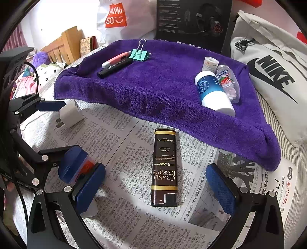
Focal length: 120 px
What's the actual width across the dark lighter @ (x=164, y=168)? [centimetres] Answer in JSON.

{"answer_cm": 2.2}

From this vantage point, how far off is the dark lighter @ (x=164, y=168)? [centimetres] Answer in JSON.

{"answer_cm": 10.1}

